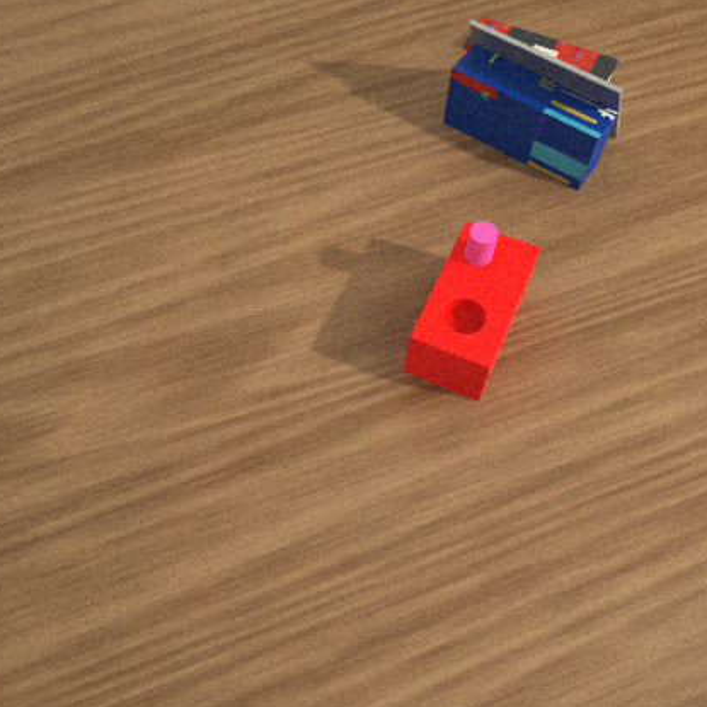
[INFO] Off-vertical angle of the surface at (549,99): 90°
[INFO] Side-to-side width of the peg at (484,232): 2 cm
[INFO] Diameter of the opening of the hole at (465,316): 3 cm
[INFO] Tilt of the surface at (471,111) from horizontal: 90°
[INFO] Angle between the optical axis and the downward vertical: 29°
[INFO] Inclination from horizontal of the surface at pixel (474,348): 0°
